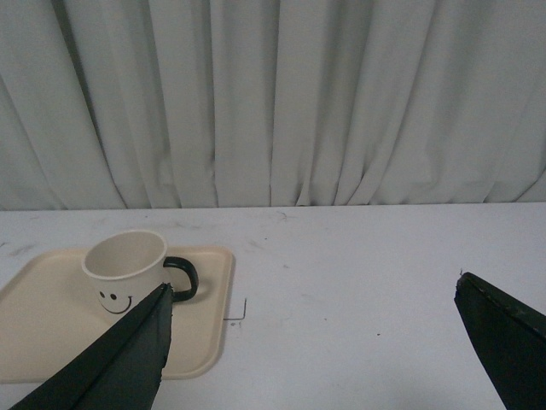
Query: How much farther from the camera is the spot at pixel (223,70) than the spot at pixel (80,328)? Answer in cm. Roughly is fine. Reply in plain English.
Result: 8 cm behind.
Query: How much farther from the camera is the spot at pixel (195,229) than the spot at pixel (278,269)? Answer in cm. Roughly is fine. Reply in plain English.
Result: 9 cm behind.
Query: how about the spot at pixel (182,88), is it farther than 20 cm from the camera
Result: Yes
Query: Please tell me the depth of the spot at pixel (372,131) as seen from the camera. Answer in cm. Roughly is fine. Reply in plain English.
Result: The spot at pixel (372,131) sits about 56 cm away.
